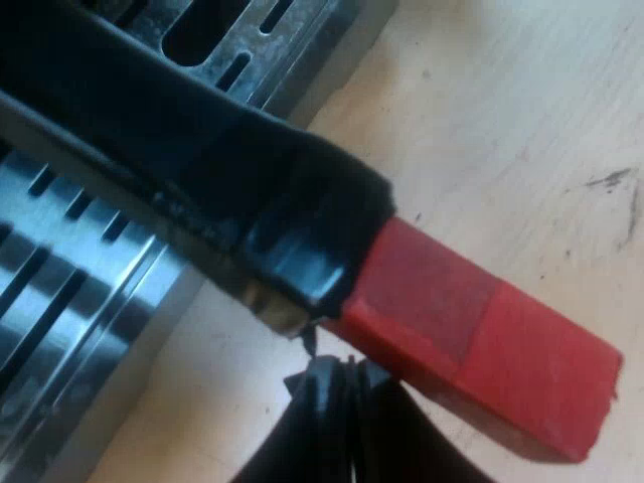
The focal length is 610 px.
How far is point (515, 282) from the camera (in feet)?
1.068

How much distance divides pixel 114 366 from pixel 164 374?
0.169ft

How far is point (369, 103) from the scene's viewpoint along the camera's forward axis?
13.27 inches

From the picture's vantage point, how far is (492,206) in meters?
0.336

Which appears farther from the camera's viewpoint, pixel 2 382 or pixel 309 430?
pixel 2 382

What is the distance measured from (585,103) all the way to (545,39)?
47mm

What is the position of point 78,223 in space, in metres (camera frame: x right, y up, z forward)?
(-0.093, 0.012, 0.227)

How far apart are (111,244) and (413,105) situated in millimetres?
190

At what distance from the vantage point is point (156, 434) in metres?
0.265

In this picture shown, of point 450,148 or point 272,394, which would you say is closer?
point 272,394

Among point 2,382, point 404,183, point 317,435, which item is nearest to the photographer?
point 317,435

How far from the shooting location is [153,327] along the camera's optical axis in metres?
0.242

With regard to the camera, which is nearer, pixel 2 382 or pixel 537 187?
pixel 2 382

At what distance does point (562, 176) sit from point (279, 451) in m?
0.314

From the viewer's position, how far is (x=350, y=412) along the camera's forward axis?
101 mm

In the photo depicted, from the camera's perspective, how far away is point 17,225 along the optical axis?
221 mm

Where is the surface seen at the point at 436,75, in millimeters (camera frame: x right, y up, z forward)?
(61, 104, 353)

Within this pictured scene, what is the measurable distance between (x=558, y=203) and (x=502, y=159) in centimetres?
4.0

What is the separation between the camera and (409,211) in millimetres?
323

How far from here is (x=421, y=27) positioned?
360 millimetres

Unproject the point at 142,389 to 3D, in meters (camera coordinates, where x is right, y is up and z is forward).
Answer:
(-0.082, -0.058, 0.268)

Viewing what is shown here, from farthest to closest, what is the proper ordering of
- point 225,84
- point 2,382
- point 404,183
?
point 404,183
point 225,84
point 2,382

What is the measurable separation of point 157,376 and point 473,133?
0.214 meters
